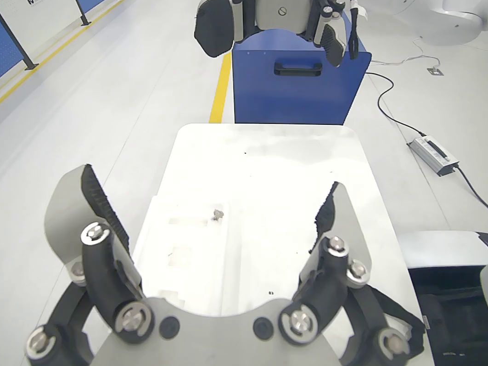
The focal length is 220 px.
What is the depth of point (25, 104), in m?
2.144
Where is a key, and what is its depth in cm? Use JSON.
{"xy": [216, 215], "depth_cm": 52.2}
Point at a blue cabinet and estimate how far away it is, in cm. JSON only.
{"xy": [299, 85], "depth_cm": 70.5}
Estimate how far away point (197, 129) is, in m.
0.773
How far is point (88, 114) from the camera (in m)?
1.921
